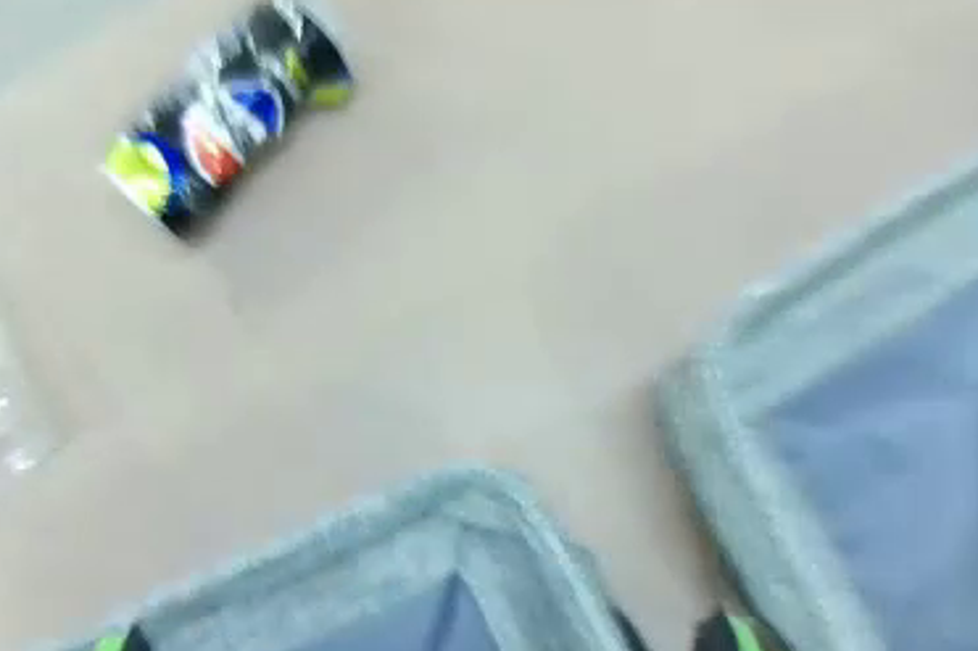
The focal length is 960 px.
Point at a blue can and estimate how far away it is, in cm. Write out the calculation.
Pixel: (228, 122)
Edges: (131, 201), (326, 28)
Size in pixels = √((326 − 131)² + (201 − 28)²) = 261 px
Actual size ≈ 10.6 cm
Depth = focal length × actual size / size in pixels = 960 × 10.6 / 261 = 39.0 cm
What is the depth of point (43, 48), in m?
1.50
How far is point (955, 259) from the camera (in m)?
0.34
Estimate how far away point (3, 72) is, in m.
1.51
